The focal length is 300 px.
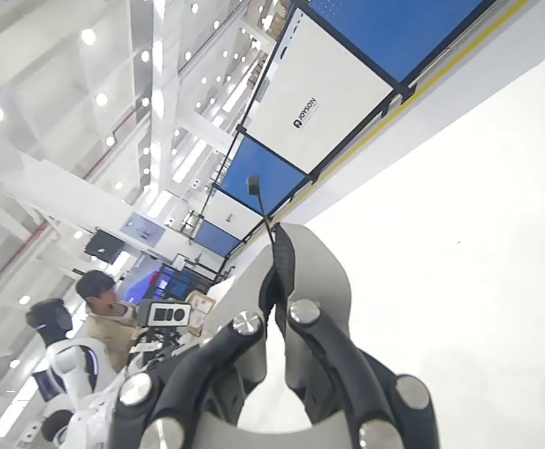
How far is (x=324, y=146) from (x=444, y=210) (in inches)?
109.63

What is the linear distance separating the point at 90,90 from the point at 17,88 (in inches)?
44.43

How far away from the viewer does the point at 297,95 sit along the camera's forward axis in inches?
105.19

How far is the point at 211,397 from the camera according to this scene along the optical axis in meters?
0.069

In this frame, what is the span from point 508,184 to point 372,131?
8.126ft

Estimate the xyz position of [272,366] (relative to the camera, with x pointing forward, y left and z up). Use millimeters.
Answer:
(495, -6, -258)

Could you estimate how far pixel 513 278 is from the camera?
216 millimetres

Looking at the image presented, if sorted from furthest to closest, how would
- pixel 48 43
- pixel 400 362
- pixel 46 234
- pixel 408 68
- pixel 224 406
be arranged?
pixel 46 234 > pixel 48 43 > pixel 408 68 > pixel 400 362 > pixel 224 406

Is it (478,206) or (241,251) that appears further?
(241,251)

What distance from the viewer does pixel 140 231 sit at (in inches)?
185.88

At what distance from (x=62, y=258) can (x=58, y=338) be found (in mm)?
4868

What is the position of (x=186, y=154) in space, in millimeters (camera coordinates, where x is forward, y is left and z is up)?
(6390, 1783, 1501)

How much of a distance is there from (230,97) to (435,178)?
6.626 m

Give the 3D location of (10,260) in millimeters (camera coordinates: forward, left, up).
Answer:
(4939, 4455, -626)

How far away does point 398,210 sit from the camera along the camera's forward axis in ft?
1.362

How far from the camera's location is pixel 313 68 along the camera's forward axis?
2435 mm

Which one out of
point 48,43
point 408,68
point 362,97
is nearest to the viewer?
point 408,68

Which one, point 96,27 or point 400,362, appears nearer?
point 400,362

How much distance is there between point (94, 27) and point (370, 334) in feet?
18.229

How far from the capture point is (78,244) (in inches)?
220.60

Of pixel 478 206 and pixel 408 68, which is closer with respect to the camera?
pixel 478 206

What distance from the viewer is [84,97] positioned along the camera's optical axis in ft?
15.724

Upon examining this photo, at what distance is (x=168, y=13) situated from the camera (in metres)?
5.087
